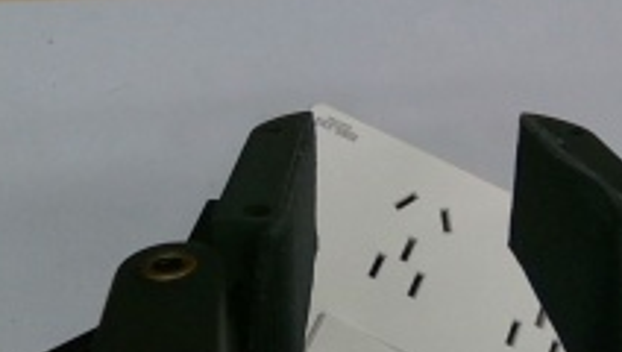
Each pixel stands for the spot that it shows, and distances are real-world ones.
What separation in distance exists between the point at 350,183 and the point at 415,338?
0.166 ft

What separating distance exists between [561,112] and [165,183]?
15.1 cm

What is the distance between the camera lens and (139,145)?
226mm

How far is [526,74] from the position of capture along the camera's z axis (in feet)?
0.819

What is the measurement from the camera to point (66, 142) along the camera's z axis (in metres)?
0.224

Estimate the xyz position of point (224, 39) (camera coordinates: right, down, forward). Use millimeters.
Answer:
(-33, -52, 248)

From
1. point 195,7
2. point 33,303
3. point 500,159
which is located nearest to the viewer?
point 33,303

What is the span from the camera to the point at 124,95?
234mm

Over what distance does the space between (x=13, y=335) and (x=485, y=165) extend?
16.3 cm

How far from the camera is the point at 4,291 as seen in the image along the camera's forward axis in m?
0.201

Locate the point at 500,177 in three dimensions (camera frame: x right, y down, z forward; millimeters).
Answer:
(69, 1, 228)

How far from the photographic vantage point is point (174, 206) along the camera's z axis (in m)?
0.216

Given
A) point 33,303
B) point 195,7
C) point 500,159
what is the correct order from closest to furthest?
point 33,303 → point 500,159 → point 195,7

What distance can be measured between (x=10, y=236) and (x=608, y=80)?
22.7cm

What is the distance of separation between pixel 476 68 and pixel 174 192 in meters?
0.125

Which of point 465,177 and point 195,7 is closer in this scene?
point 465,177

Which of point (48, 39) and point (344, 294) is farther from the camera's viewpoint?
point (48, 39)

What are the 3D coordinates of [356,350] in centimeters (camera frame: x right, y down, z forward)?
(1.3, 4.8, 17.4)

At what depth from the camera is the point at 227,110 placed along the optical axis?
0.234 metres

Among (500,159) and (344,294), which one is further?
(500,159)

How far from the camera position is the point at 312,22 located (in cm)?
25.4

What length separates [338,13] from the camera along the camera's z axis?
0.257m

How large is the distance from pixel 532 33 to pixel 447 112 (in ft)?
0.190
